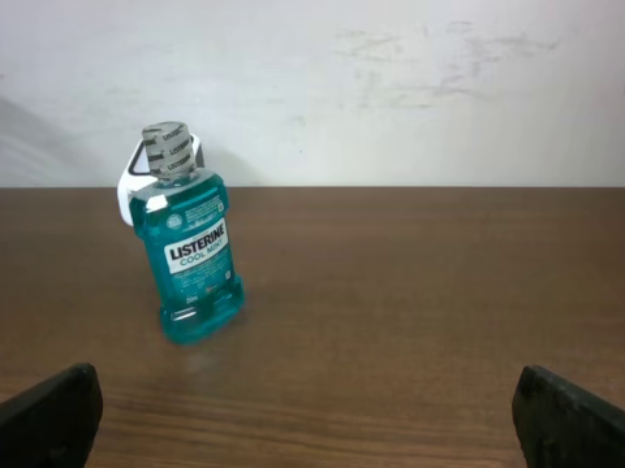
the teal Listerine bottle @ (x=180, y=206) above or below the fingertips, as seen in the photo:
above
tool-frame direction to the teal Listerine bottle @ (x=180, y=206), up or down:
down
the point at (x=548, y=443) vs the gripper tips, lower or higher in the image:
lower
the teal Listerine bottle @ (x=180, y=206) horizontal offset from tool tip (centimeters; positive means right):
-9
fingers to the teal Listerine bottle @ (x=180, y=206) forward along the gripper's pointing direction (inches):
9
